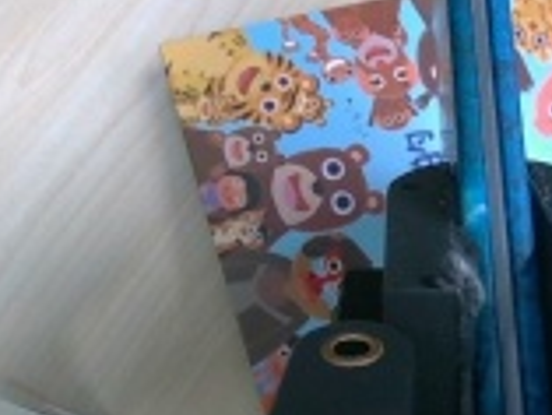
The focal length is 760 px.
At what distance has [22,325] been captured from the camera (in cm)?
38.5

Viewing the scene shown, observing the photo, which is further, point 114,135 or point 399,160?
point 114,135

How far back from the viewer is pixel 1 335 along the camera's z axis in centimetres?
38.3

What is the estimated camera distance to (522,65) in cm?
40.6

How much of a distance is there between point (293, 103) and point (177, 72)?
6.0 cm

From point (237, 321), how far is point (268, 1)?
19.3cm

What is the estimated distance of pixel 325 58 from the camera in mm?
403

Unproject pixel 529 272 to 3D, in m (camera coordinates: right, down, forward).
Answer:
(0.029, 0.008, 0.084)

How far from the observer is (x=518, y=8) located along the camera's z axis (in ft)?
1.374

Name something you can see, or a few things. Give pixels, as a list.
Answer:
- blue picture book (486, 107)

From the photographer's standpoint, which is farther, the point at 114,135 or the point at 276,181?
the point at 114,135

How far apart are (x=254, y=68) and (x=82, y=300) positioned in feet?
0.463

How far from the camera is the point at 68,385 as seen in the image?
37.8cm

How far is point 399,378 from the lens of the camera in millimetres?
68

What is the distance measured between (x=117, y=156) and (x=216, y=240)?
0.080m

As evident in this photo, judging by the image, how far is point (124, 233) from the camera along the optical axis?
0.400 meters

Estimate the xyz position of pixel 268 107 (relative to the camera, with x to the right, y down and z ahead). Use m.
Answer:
(-0.002, -0.051, 0.392)
